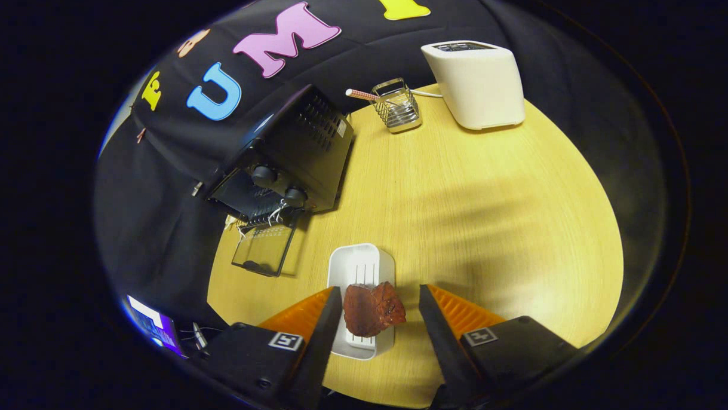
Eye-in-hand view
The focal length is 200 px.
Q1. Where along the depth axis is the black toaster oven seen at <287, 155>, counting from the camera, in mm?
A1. Roughly 269mm.

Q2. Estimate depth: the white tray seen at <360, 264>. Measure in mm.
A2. Roughly 256mm.

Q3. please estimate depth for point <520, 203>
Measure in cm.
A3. Roughly 18.5cm.

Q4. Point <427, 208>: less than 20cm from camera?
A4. No.

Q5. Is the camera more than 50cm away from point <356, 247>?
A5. No.

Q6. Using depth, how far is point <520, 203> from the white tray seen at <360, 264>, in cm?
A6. Roughly 23.1cm.

